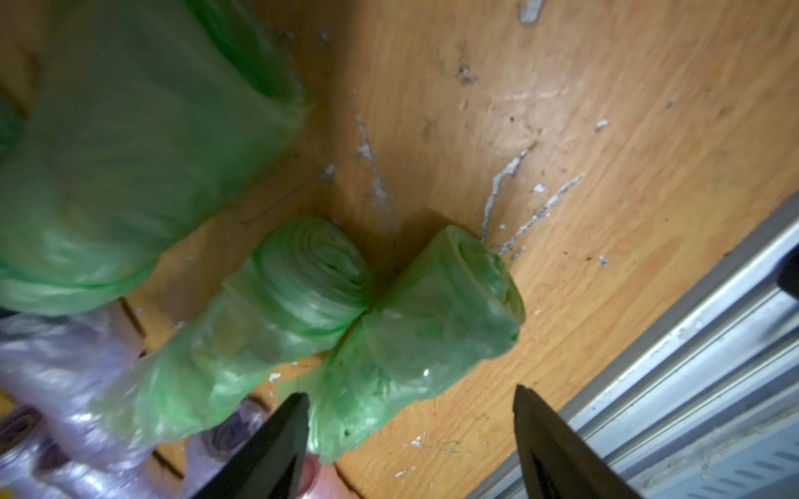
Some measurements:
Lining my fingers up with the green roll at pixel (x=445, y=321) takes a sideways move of 0.010 m to the right.
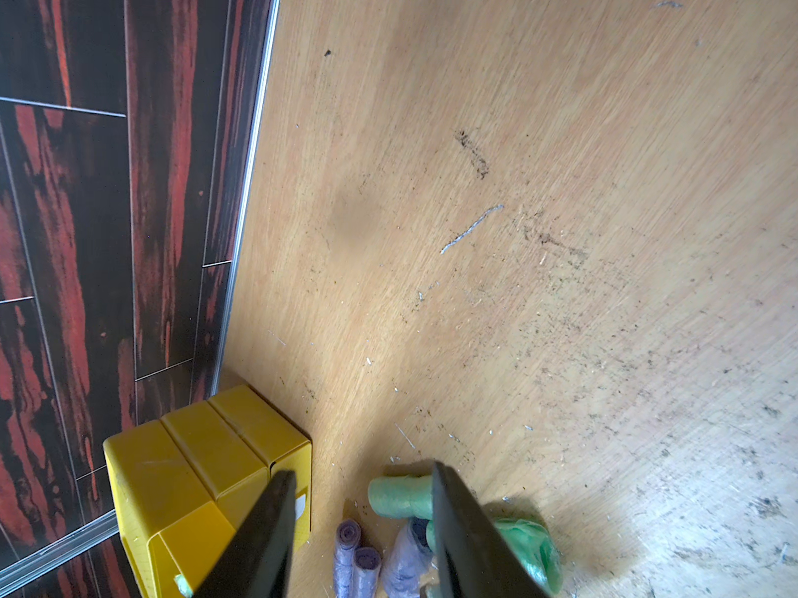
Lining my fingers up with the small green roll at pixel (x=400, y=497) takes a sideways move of 0.046 m to the right.
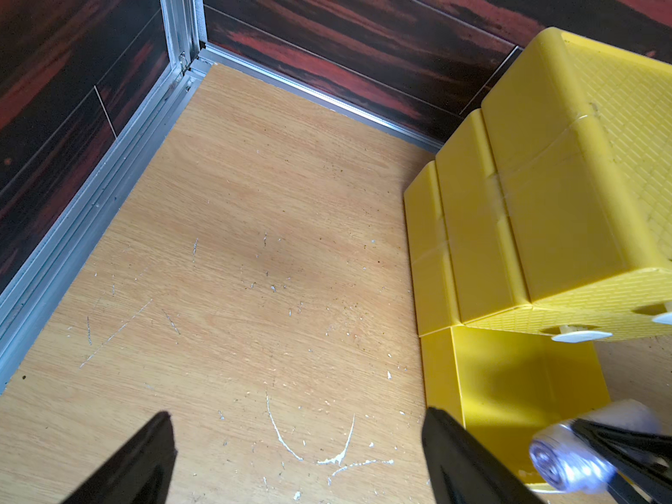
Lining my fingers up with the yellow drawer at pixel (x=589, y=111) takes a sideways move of 0.208 m to the right.
